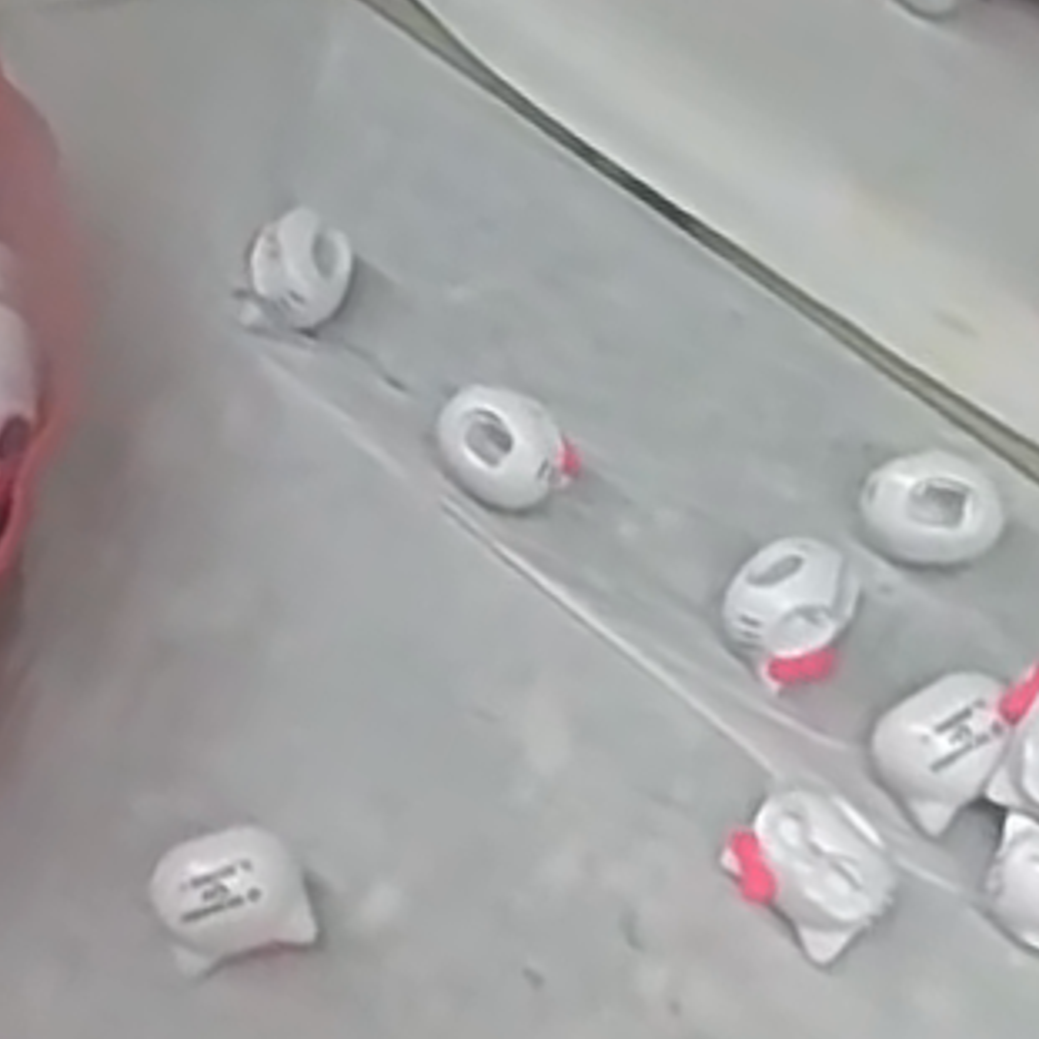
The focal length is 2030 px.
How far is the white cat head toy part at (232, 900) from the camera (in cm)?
34.7
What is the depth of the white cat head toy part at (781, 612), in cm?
37.3
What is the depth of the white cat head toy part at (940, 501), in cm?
38.3
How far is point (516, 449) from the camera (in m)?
0.387
